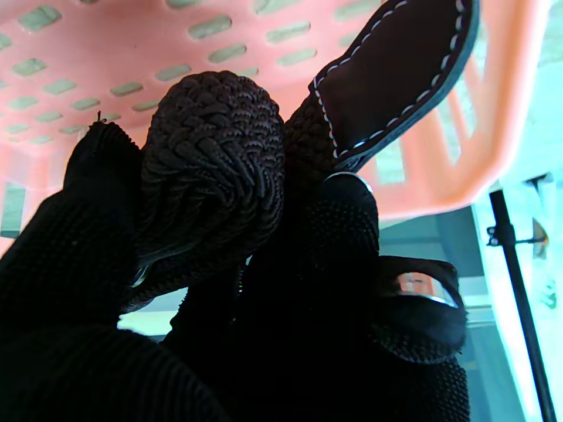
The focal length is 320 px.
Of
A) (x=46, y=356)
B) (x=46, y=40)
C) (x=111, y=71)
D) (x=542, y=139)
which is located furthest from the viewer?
(x=542, y=139)

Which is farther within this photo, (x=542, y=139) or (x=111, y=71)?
(x=542, y=139)

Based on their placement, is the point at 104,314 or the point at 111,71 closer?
the point at 104,314

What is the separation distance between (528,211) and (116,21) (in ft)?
5.572

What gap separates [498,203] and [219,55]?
1.925 ft

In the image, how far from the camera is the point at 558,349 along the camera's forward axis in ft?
4.493

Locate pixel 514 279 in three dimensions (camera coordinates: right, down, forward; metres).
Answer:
(0.383, 0.114, 0.569)

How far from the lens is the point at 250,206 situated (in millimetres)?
86

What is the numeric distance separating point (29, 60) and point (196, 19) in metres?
0.081

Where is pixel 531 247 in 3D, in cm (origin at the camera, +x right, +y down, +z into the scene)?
(101.4, 15.2, 141.6)

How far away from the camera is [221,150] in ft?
0.262

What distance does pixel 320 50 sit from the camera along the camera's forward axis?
0.156 meters

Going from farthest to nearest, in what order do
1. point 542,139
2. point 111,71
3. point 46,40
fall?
point 542,139 → point 111,71 → point 46,40

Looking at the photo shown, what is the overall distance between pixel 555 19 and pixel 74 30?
8.32 inches

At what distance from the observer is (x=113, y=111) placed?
0.178 meters

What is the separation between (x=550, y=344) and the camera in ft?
4.549

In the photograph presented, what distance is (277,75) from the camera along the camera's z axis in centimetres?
16.9

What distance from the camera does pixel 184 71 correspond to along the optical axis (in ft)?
0.515

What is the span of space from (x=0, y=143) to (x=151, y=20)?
0.145 metres

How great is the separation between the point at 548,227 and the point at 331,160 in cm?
174.9

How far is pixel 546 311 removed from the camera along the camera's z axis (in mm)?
1383

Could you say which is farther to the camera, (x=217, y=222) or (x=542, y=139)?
(x=542, y=139)

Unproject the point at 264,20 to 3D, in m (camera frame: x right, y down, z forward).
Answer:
(-0.008, -0.079, 0.136)
